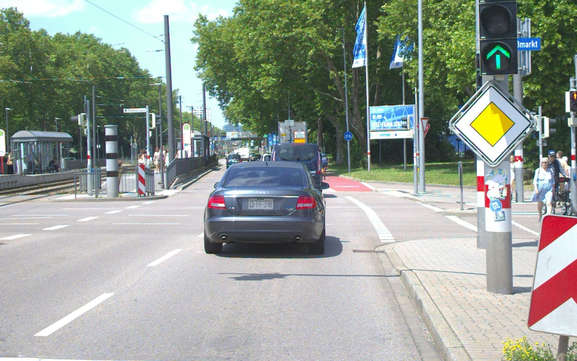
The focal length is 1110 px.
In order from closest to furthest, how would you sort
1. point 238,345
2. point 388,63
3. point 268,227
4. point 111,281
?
1. point 238,345
2. point 111,281
3. point 268,227
4. point 388,63

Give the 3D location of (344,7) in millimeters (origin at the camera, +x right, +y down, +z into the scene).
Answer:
(3802, -11570, 74632)

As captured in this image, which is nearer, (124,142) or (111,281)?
(111,281)

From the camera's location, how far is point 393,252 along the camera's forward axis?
1766 centimetres

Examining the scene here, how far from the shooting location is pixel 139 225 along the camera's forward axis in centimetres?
2362

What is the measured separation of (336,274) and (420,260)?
2.44m

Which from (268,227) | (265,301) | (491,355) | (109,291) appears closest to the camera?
(491,355)

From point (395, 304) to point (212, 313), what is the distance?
6.39ft

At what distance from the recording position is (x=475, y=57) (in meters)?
54.0

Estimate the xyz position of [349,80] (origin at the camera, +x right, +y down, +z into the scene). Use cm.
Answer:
(435, -698, 7801)

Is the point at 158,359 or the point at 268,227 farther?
the point at 268,227

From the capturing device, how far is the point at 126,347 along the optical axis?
29.0 feet

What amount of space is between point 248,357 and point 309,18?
65.6 meters

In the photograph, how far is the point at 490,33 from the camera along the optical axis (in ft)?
188

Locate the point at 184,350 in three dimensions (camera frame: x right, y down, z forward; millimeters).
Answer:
(-820, 1330, 8700)

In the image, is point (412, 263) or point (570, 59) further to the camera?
point (570, 59)

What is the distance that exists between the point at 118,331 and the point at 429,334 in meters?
2.71

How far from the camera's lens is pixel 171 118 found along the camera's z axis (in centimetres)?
4895

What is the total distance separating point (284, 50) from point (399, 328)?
65836mm

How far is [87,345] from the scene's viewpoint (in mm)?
8937

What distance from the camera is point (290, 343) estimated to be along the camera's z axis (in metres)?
9.08

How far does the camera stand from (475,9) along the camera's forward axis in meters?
64.0

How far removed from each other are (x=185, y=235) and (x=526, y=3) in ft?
111
